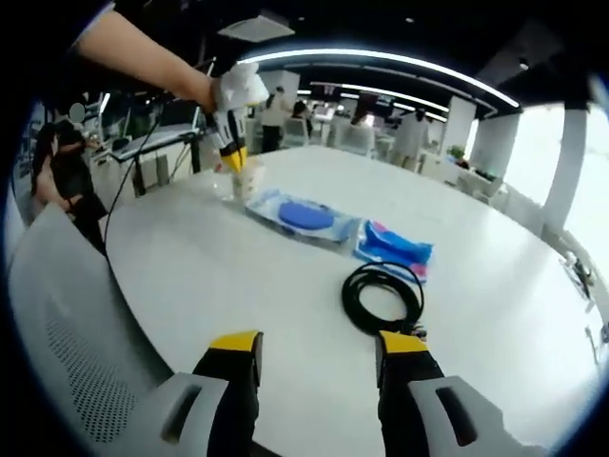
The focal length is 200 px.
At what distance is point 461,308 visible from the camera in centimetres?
23.2

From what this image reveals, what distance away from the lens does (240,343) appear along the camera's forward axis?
0.086 meters

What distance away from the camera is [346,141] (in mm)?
2478

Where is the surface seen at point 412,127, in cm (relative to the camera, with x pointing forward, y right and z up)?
(215.5, 130.0, 146.3)

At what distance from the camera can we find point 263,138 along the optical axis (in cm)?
303.5

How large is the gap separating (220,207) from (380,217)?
35.0 centimetres

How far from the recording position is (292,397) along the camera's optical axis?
0.439ft

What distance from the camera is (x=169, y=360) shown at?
0.132 meters

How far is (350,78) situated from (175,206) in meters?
5.726

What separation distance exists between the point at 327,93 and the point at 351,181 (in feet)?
10.485

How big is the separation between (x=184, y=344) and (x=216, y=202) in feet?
1.070

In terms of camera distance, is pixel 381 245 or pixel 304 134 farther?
pixel 304 134

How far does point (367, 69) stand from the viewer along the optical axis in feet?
11.967

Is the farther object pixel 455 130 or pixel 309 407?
pixel 455 130

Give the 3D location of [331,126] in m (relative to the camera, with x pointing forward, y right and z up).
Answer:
(3.195, 0.303, 1.981)

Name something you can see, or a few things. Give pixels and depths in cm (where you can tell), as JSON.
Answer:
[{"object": "cable", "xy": [382, 296]}, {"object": "cup", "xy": [245, 179], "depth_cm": 36.3}, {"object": "pack", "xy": [304, 216], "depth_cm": 36.9}, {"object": "grey mesh chair", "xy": [76, 324]}, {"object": "blue packet", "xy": [396, 249], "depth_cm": 31.0}]

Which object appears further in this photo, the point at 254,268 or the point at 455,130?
the point at 455,130

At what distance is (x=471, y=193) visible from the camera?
2.429 meters
